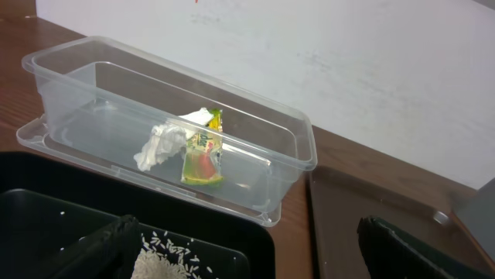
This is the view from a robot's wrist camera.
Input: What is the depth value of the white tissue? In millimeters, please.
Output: About 265 mm.
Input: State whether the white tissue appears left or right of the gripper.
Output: Left.
